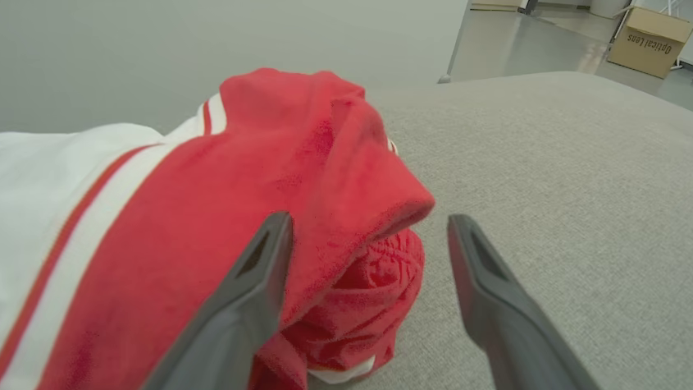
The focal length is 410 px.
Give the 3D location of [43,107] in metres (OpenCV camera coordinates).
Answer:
(-0.416, -0.119, 0.547)

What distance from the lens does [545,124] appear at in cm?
48.9

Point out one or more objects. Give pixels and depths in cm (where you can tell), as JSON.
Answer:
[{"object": "light grey seat", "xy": [609, 226], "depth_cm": 33.0}, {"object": "red clothing", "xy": [175, 243]}]

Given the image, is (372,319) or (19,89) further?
(19,89)

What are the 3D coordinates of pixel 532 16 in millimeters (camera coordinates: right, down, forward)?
(1655, -1584, 3501)

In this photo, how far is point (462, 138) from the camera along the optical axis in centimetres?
41.7

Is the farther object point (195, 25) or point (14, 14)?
point (195, 25)

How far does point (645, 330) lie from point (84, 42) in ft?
2.228

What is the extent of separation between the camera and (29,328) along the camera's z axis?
100 mm

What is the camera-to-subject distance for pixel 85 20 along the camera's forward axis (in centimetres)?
52.1

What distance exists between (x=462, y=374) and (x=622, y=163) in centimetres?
36.3

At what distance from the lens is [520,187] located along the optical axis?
354 millimetres

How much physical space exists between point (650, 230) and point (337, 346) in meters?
0.325

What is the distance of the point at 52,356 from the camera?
0.100m

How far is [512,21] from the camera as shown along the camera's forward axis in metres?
3.198

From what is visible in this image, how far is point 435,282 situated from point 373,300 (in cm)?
10.5

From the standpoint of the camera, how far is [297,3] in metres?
0.687
